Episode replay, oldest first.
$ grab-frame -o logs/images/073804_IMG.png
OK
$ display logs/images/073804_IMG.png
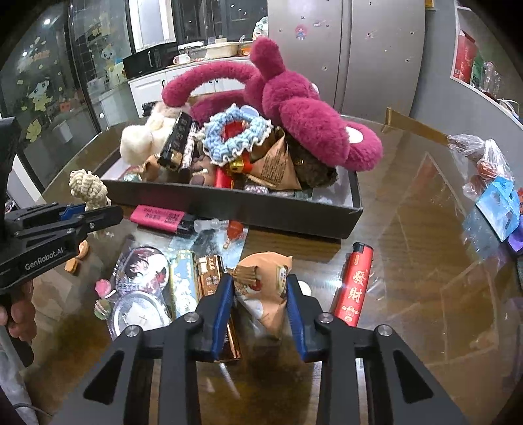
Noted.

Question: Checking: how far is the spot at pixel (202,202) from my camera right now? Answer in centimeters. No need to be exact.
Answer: About 17 cm

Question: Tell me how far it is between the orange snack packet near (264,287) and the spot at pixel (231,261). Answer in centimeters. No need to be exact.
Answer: About 6 cm

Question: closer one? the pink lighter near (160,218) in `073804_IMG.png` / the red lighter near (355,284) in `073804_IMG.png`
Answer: The red lighter

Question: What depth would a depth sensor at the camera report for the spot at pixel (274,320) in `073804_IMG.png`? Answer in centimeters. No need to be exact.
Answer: About 11 cm

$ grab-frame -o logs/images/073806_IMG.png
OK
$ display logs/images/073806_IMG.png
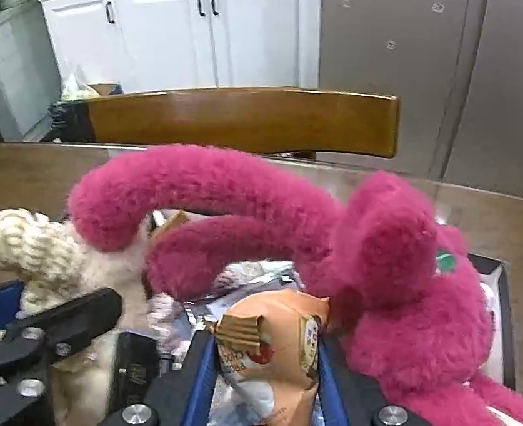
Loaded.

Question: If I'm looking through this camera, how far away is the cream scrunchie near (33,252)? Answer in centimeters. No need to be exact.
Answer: About 11 cm

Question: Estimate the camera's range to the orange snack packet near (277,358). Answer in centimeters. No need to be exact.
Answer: About 11 cm

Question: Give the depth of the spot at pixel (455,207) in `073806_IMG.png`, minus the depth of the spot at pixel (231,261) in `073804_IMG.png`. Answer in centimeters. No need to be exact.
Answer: 15 cm

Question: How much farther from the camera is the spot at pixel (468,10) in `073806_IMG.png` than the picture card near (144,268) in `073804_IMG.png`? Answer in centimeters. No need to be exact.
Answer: 66 cm

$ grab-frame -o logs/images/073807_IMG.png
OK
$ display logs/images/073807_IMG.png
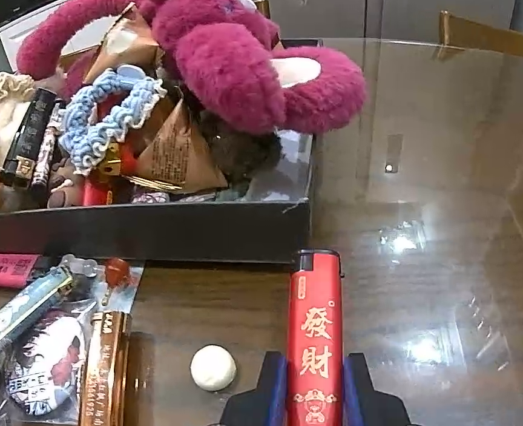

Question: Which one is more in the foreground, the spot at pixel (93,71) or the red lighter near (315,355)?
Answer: The red lighter near (315,355)

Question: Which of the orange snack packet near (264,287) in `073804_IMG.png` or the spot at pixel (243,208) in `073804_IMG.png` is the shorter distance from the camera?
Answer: The orange snack packet near (264,287) in `073804_IMG.png`

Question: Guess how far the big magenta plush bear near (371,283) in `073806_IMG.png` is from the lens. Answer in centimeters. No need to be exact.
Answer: About 11 cm

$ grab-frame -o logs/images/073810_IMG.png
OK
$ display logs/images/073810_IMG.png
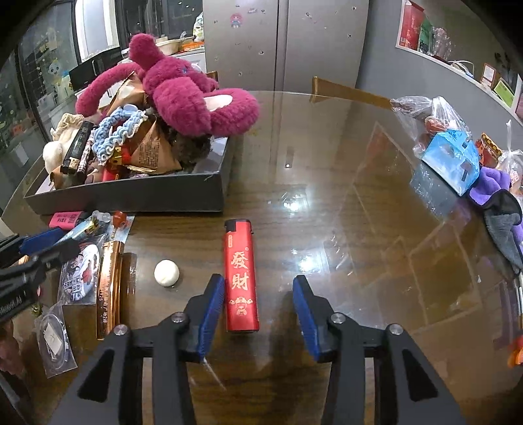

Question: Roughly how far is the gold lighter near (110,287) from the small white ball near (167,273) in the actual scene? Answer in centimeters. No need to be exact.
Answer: About 5 cm

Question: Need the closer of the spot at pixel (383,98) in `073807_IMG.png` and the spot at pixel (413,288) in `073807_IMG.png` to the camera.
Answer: The spot at pixel (413,288) in `073807_IMG.png`

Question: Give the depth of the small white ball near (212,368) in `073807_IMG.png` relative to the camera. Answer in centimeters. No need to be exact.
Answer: About 14 cm

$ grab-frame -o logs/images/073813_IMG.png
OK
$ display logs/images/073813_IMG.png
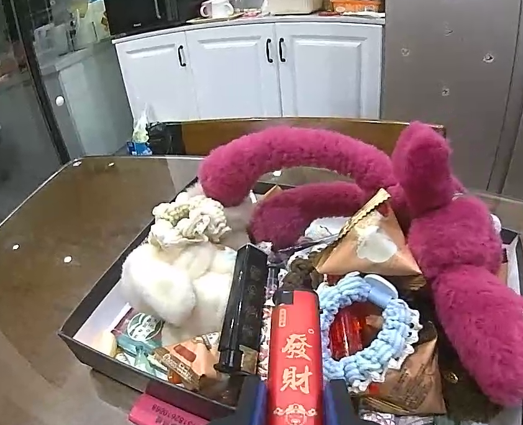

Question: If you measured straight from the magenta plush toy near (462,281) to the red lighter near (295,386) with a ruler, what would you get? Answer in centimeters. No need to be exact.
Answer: About 11 cm

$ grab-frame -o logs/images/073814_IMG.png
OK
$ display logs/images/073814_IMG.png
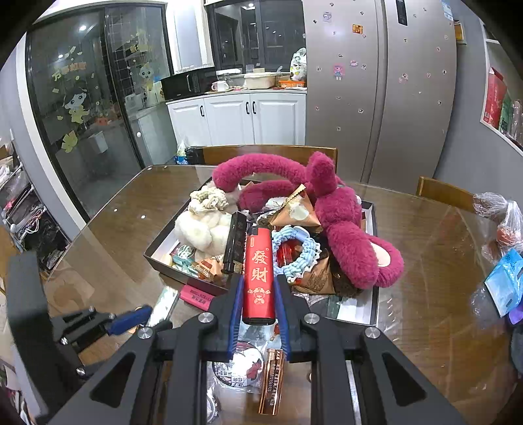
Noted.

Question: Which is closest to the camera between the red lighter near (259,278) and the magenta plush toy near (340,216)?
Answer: The red lighter

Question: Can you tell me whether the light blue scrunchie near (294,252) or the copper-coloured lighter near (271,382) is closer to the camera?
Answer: The copper-coloured lighter

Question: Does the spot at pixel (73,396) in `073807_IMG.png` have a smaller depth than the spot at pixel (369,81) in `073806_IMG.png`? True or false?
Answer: True

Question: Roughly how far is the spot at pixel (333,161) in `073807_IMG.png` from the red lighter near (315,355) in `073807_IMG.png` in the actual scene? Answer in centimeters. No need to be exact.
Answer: About 15 cm

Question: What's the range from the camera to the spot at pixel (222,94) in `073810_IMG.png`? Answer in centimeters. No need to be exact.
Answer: About 15 cm

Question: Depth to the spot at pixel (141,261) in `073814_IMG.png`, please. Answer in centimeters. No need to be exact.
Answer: About 30 cm

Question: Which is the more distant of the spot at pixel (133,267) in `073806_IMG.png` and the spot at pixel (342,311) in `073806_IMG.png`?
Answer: The spot at pixel (133,267) in `073806_IMG.png`

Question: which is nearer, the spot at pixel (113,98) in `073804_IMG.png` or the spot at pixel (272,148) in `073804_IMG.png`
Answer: The spot at pixel (272,148) in `073804_IMG.png`

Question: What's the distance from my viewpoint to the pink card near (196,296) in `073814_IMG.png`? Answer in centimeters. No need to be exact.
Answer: About 24 cm

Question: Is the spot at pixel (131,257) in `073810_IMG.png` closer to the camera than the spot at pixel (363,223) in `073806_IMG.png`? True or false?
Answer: False

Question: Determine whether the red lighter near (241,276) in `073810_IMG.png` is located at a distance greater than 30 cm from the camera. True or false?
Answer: False

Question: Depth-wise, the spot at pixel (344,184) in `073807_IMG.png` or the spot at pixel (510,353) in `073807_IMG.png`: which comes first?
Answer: The spot at pixel (510,353) in `073807_IMG.png`

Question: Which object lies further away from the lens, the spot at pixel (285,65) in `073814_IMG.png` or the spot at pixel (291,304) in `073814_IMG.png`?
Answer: The spot at pixel (285,65) in `073814_IMG.png`

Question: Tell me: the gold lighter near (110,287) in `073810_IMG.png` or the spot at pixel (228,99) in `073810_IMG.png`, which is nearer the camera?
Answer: The gold lighter near (110,287) in `073810_IMG.png`

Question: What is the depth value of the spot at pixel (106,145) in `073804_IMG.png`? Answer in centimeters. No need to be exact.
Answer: About 35 cm

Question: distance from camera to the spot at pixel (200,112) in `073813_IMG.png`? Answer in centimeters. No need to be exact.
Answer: About 188 cm

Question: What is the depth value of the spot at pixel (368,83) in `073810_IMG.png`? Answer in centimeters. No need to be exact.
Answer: About 84 cm

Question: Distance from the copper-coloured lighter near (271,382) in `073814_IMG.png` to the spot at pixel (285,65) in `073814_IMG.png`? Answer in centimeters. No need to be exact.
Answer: About 210 cm

